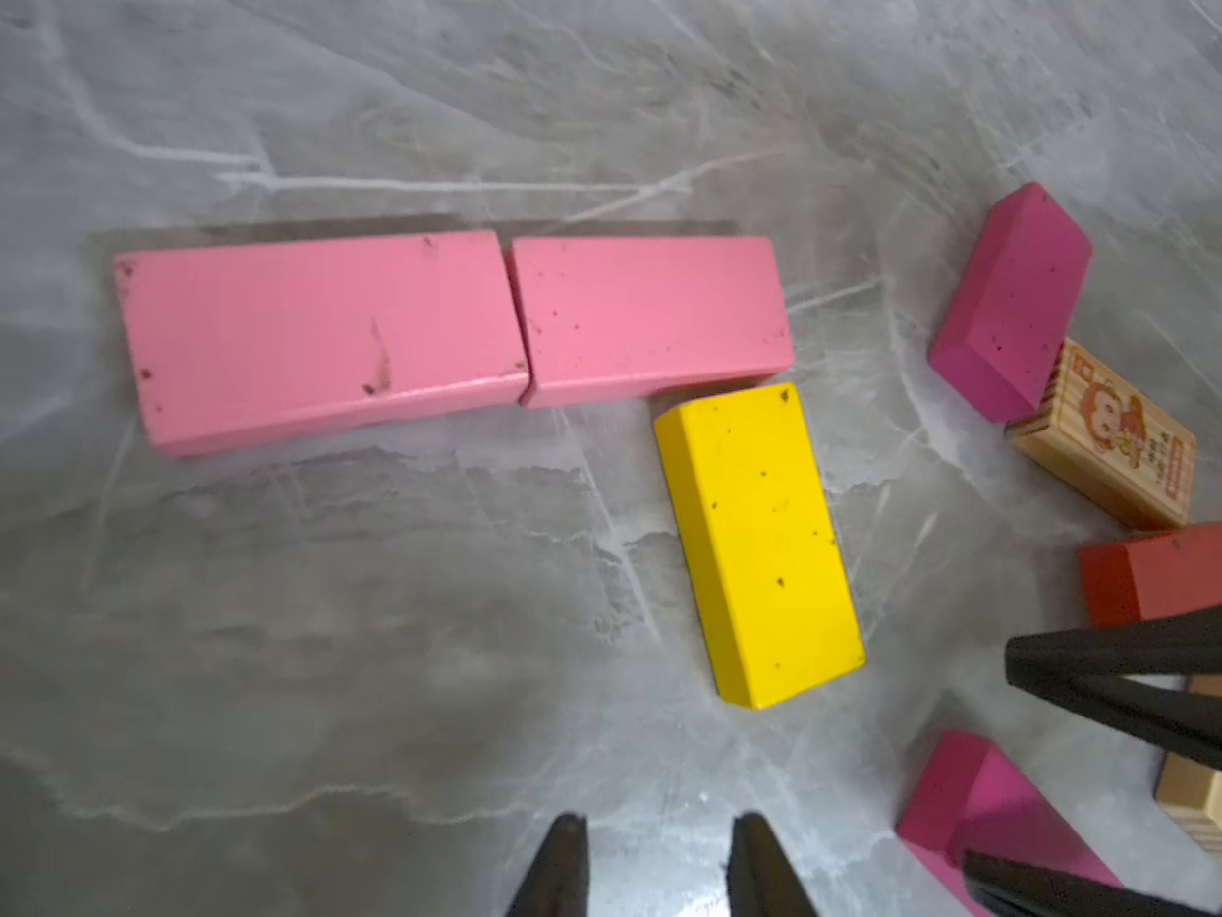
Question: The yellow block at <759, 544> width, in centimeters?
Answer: About 3.3 centimeters

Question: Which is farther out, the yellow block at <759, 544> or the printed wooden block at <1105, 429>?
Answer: The printed wooden block

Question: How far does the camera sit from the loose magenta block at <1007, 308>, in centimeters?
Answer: About 17.8 centimeters

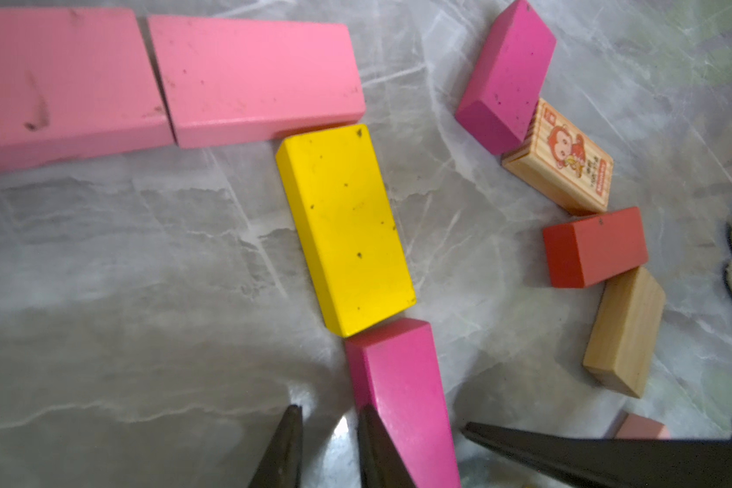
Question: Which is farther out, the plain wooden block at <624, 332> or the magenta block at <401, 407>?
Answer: The plain wooden block

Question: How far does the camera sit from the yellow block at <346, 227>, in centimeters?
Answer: About 9.4 centimeters

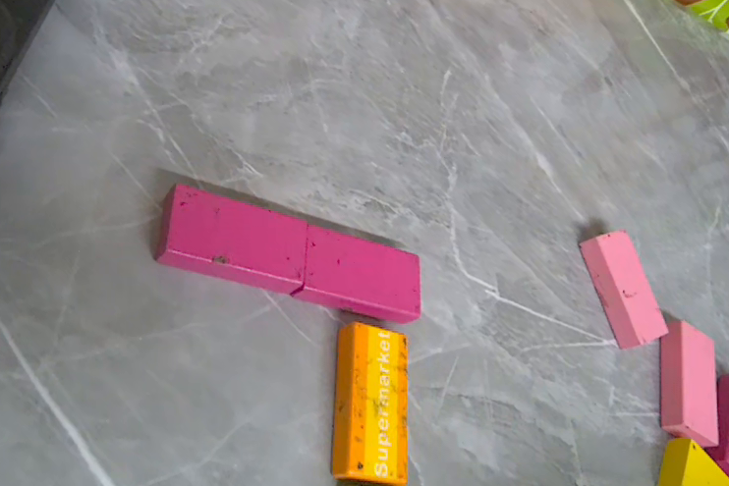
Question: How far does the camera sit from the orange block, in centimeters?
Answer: About 27.2 centimeters

